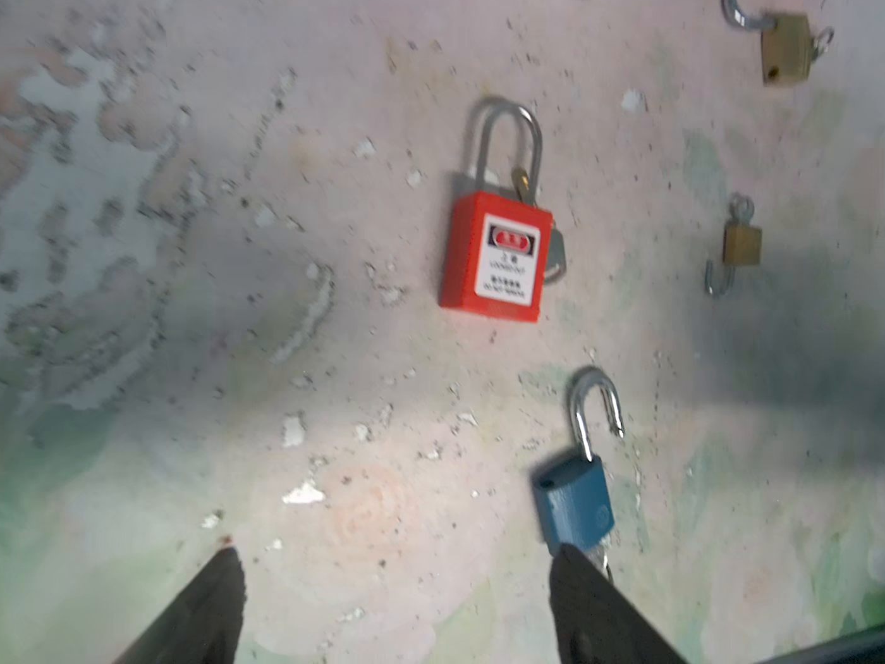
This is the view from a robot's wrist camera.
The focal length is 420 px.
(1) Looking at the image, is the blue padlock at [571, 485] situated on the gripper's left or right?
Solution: Right
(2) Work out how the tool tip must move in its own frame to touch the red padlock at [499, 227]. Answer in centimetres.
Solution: Right 4.6 centimetres, up 4.1 centimetres, forward 10.8 centimetres
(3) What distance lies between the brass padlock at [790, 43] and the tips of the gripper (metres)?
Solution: 0.342 metres
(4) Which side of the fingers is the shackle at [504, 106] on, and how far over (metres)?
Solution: Right 0.053 metres
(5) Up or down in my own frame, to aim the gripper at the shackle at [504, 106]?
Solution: Up
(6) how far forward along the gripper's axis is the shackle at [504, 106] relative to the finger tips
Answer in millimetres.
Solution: 152 millimetres
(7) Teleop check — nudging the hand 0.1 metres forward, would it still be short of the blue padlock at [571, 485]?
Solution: No
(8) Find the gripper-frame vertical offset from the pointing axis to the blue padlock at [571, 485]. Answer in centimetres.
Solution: Down 6.6 centimetres
